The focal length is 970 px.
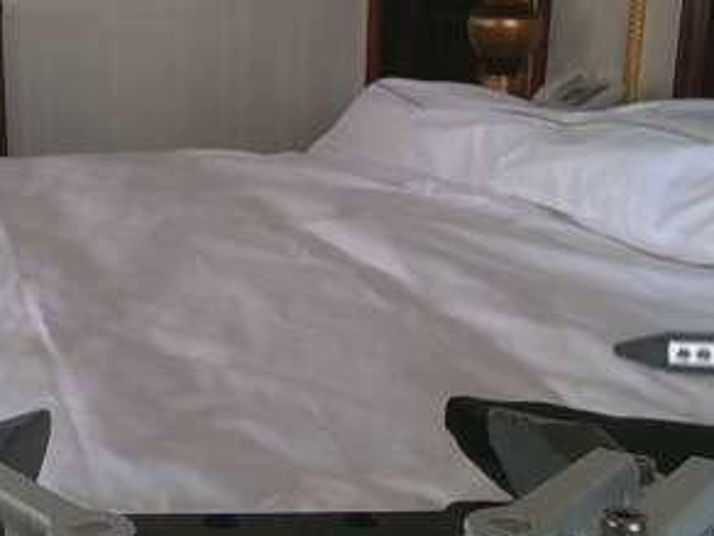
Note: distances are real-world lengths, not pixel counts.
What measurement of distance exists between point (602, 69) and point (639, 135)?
5.226 feet

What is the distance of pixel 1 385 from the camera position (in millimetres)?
692

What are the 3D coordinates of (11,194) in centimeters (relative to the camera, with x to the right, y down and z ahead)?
(-48.9, -10.3, 131.9)

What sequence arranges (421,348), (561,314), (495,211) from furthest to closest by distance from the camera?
(495,211), (561,314), (421,348)

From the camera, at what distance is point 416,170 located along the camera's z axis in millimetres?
1641

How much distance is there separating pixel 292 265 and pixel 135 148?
2.820m

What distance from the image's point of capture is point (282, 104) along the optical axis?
13.008 ft

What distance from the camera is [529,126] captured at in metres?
1.477

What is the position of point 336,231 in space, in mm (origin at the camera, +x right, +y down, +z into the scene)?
(-27, -46, 1195)

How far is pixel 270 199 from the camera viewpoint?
1380mm

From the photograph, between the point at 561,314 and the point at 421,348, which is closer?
the point at 421,348

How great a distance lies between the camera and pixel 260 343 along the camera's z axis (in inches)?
32.48

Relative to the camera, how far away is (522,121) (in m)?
1.511

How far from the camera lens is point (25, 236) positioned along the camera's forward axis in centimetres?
108.7

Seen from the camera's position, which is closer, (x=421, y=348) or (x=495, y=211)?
(x=421, y=348)

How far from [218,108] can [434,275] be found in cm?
295.8

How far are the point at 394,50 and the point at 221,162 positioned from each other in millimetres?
2384

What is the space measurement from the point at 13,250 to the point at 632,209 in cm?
74.7

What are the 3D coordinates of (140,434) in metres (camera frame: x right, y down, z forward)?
(-0.146, 0.112, 0.646)

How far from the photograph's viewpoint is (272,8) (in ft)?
12.591

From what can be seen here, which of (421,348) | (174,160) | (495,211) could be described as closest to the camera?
(421,348)

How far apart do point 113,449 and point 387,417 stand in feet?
0.701
